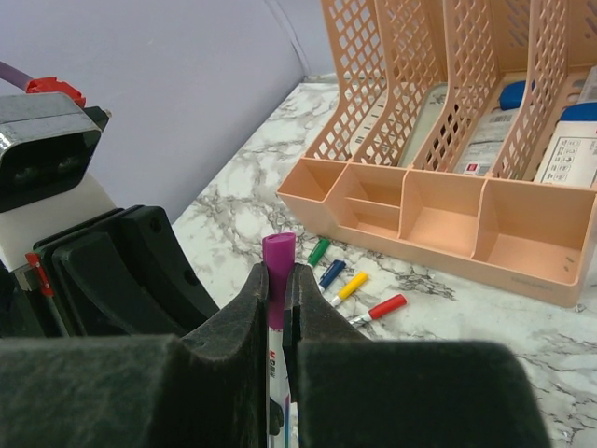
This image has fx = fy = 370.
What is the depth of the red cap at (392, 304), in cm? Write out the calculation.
Physical span ≈ 4.1 cm
Edges: (370, 315), (405, 298)
Apparent span = √((405 − 370)² + (315 − 298)²) = 39 px
Distance = focal length × physical span / apparent span = 370 × 4.1 / 39 = 38.9 cm
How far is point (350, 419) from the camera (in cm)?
3.0
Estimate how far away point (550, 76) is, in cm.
41.1
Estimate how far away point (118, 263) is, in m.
0.162
